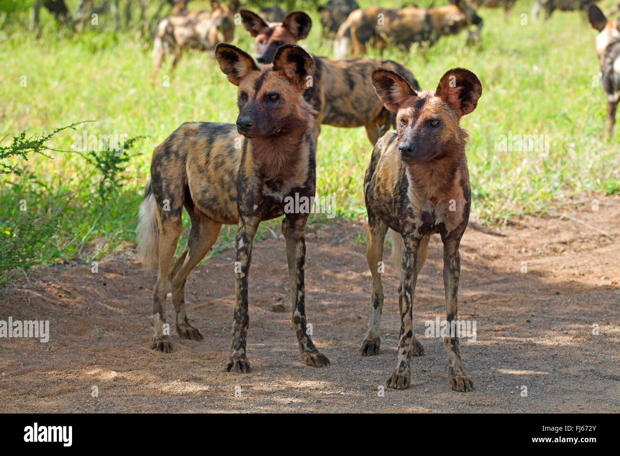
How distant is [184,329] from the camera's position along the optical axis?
4.38m

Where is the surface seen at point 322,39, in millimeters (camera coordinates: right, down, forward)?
(231, -3445, 12625)

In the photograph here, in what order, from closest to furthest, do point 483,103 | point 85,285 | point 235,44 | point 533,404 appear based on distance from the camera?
point 533,404 → point 85,285 → point 483,103 → point 235,44

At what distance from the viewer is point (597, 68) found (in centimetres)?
1066

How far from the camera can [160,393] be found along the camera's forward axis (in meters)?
3.33

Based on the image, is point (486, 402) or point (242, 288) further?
point (242, 288)

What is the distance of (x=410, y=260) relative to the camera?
349cm

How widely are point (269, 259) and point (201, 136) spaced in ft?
5.26

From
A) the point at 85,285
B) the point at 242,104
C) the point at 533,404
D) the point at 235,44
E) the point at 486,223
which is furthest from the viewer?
the point at 235,44

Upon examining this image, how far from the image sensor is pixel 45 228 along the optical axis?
4695 mm

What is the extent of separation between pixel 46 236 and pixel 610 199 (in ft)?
17.4

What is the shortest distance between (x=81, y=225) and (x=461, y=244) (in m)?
3.26

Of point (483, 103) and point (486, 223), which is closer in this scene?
point (486, 223)

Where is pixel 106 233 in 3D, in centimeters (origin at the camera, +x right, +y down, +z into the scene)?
(-161, 5, 547)

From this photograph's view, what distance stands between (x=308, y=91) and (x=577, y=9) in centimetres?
1464

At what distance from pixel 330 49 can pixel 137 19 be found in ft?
14.7

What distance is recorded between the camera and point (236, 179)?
396cm

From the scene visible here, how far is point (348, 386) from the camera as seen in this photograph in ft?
11.3

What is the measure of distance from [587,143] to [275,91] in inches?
208

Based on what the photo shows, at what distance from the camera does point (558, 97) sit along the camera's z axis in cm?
941

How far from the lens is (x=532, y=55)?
39.2 ft

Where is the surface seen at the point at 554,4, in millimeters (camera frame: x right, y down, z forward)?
(6381, -5846, 18047)

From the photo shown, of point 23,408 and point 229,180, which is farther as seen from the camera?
point 229,180
